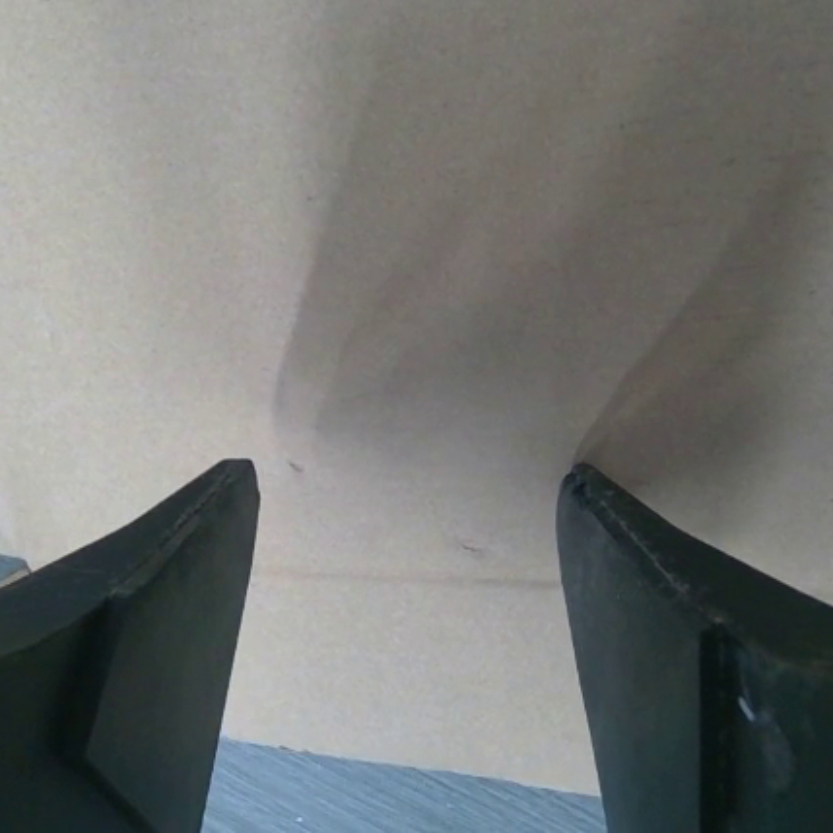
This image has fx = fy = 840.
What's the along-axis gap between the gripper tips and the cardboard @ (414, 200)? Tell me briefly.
Around 23 mm to go.
